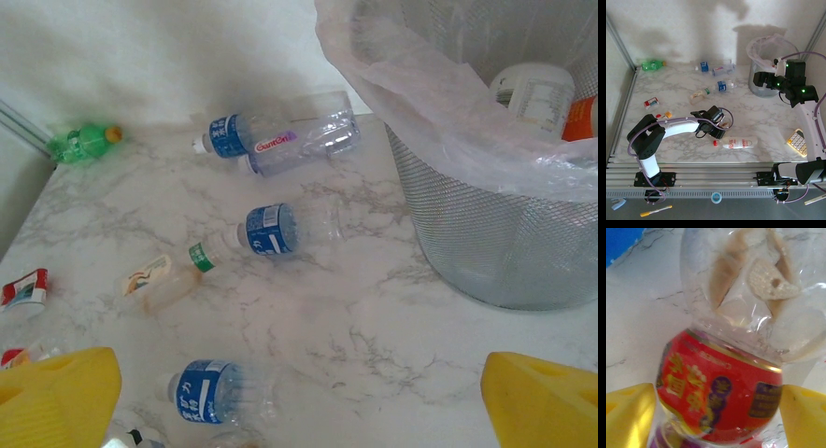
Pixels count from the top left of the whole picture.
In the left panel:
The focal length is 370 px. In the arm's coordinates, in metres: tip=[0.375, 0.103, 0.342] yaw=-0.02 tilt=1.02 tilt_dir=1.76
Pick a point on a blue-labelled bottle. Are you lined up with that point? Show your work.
Blue-labelled bottle: at (211, 393)
Spot straight below the gripper: (407, 432)
Offset right in the picture ≈ -0.187 m
Offset up in the picture ≈ 0.034 m
Picture right, in the arm's axes = (cos(yaw), sin(yaw)) = (cos(-0.02), sin(-0.02)) = (1.000, -0.020)
Picture up, in the arm's axes = (-sin(yaw), cos(yaw)) = (0.020, 1.000)
Move = offset right × picture right + offset up × picture up = -0.187 × (1.000, -0.020) + 0.034 × (0.020, 1.000) = (-0.186, 0.038) m
New position = tip + move = (0.375, 0.103) + (-0.186, 0.038) = (0.189, 0.141) m
Length of the move = √((-0.186)² + 0.038²) = 0.190 m
Lined up (within 0.02 m)? 0.190 ≥ 0.02, so no
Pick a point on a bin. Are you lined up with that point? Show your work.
Bin: at (487, 232)
Spot straight below the gripper: (407, 432)
Offset right in the picture ≈ 0.084 m
Offset up in the picture ≈ 0.112 m
Picture right, in the arm's axes = (cos(yaw), sin(yaw)) = (cos(-0.02), sin(-0.02)) = (1.000, -0.020)
Picture up, in the arm's axes = (-sin(yaw), cos(yaw)) = (0.020, 1.000)
Move = offset right × picture right + offset up × picture up = 0.084 × (1.000, -0.020) + 0.112 × (0.020, 1.000) = (0.086, 0.110) m
New position = tip + move = (0.375, 0.103) + (0.086, 0.110) = (0.461, 0.213) m
Length of the move = √(0.086² + 0.110²) = 0.140 m
Lined up (within 0.02 m)? 0.140 ≥ 0.02, so no
